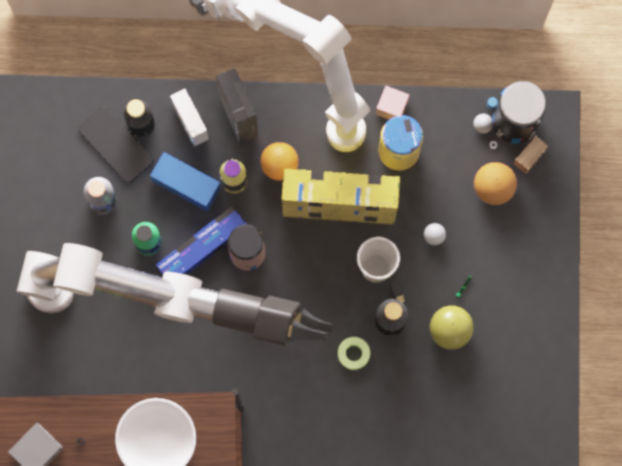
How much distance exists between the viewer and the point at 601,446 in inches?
169.20

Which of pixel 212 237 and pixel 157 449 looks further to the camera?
pixel 212 237

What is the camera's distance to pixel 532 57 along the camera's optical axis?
4459 millimetres

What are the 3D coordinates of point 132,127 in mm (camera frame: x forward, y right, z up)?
(3613, -331, 196)

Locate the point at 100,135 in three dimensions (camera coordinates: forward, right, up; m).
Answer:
(3.677, -0.397, 0.184)

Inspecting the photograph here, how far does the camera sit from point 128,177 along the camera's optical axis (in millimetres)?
3662

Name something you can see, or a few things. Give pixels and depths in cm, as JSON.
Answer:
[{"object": "bottle", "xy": [391, 317], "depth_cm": 347.4}, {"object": "jar", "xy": [519, 113], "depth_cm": 354.3}]

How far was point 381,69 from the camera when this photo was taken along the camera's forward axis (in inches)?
175.31

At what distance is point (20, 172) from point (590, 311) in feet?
4.546

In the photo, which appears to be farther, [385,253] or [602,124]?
[602,124]

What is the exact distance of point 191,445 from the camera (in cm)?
323.6

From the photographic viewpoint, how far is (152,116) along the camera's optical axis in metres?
3.617

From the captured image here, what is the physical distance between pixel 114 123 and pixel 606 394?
1336 mm

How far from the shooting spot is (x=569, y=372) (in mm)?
3605

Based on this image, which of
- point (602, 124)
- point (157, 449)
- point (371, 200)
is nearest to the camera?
point (157, 449)

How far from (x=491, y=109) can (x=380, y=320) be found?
1.592ft

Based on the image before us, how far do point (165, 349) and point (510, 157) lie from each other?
2.439ft

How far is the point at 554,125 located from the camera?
369.1cm
